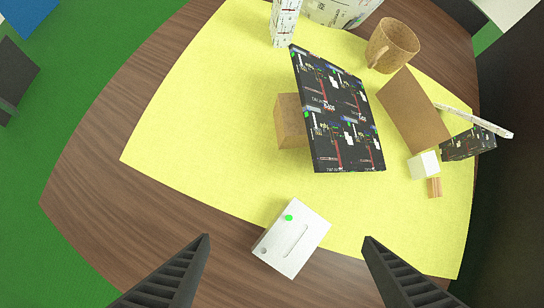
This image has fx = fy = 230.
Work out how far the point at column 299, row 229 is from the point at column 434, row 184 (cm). approx. 28 cm
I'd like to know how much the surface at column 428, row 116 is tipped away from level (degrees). approx. 90 deg
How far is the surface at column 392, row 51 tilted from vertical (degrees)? approx. 1 deg
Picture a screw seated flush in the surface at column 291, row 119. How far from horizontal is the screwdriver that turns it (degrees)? approx. 90 deg
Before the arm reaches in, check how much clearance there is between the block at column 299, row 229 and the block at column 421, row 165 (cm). approx. 20 cm
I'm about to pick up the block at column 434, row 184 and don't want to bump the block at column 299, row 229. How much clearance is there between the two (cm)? approx. 23 cm
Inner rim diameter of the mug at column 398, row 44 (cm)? approx. 9 cm
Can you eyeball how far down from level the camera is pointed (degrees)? approx. 73 deg
